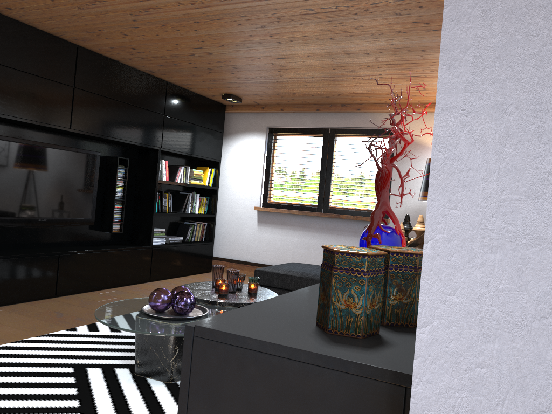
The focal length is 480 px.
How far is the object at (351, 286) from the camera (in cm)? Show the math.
Opposite edges: (354, 246), (347, 336)
Physical span ≈ 14.8 cm
Span in the image = sqrt((354 - 347)^2 + (336 - 246)^2) = 90 px
Distance from the camera = focal length * physical span / span in the image = 480 * 14.8 / 90 = 78.9 cm
